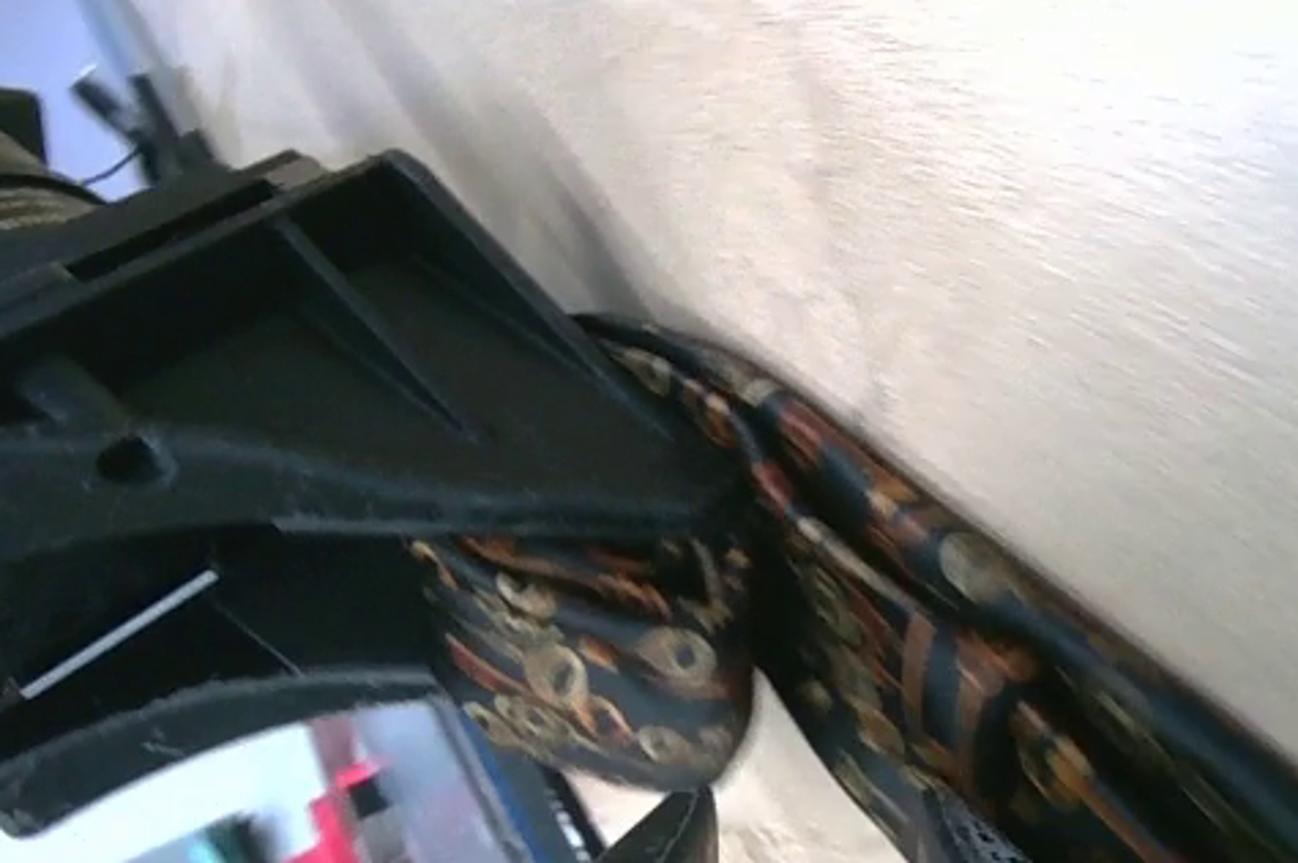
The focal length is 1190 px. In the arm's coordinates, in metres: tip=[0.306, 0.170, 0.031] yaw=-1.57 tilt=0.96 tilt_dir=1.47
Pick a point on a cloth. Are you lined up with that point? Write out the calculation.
Cloth: pixel (955, 684)
Where the gripper would land, going straight down: (915, 738)
Offset right in the picture ≈ 0.006 m
Offset up in the picture ≈ 0.015 m
Picture right, in the arm's axes = (cos(yaw), sin(yaw)) = (cos(-1.57), sin(-1.57)) = (0.001, -1.000)
Picture up, in the arm's axes = (-sin(yaw), cos(yaw)) = (1.000, 0.001)
Move = offset right × picture right + offset up × picture up = 0.006 × (0.001, -1.000) + 0.015 × (1.000, 0.001) = (0.015, -0.006) m
New position = tip + move = (0.306, 0.170) + (0.015, -0.006) = (0.321, 0.164) m
Distance to move = √(0.015² + (-0.006)²) = 0.016 m
Lined up (within 0.02 m)? 0.016 < 0.02, so yes
